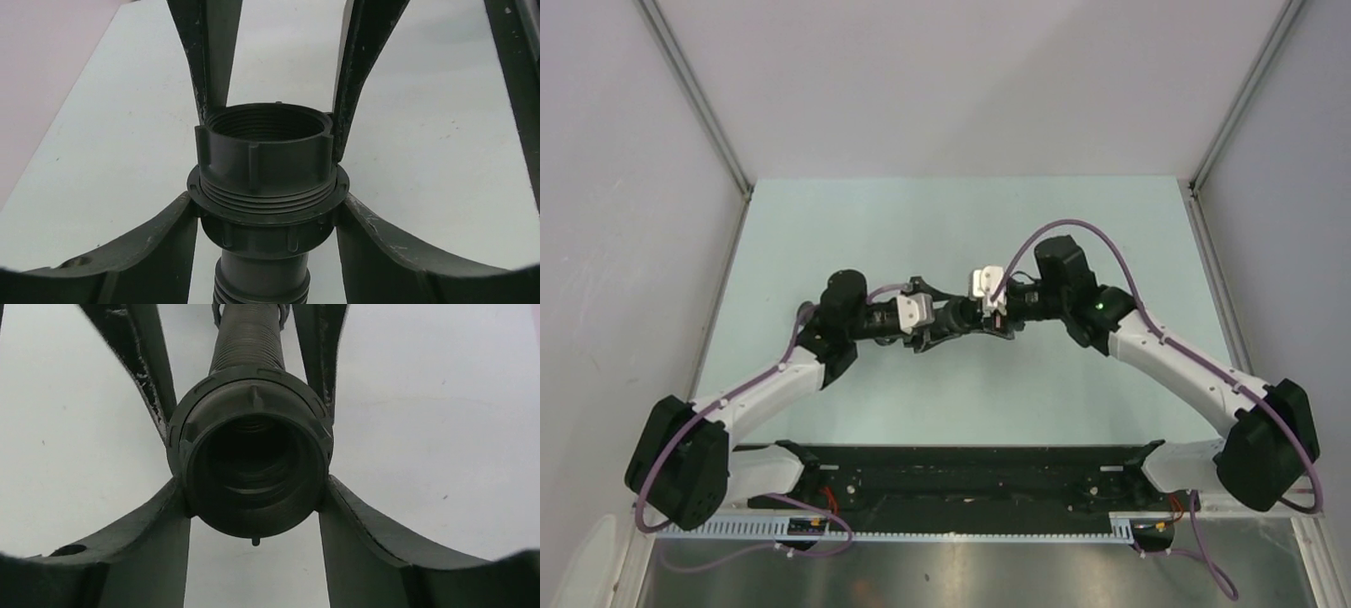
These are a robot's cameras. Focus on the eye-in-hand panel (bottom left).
The gap between the jaw tips and the tube at <249, 336> is about 81 millimeters.
